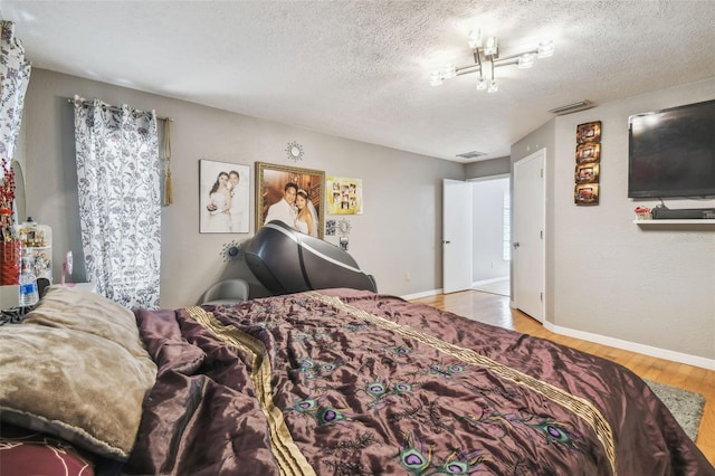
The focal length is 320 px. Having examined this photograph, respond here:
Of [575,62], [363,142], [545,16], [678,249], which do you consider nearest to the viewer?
[545,16]

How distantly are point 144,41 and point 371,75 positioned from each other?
63.6 inches

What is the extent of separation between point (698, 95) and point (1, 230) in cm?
484

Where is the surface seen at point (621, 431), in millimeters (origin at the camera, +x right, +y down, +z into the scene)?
(842, 617, 1028)

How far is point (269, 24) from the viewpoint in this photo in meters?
1.99

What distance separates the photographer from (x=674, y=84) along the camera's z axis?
2.81 m

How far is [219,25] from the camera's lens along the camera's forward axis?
200cm

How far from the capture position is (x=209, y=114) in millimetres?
3359

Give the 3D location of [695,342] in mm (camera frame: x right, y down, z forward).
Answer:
(2905, 898, 2775)

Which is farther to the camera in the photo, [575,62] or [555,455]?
[575,62]

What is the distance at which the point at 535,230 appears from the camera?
4074mm

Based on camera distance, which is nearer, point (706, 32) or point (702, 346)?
point (706, 32)

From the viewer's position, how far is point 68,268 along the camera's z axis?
243 centimetres

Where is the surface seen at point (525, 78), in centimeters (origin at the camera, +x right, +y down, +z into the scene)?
(141, -133, 270)

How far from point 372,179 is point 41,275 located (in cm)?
371

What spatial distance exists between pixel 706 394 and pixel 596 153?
2.21 m

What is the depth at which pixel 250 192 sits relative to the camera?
3.65 m

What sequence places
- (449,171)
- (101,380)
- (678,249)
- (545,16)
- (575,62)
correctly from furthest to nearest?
(449,171)
(678,249)
(575,62)
(545,16)
(101,380)

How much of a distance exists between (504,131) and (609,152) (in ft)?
3.97

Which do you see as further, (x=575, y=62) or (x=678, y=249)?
(x=678, y=249)

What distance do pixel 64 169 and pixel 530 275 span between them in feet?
16.6

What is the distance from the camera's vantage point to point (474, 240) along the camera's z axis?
6809mm

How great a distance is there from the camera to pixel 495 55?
7.46 ft
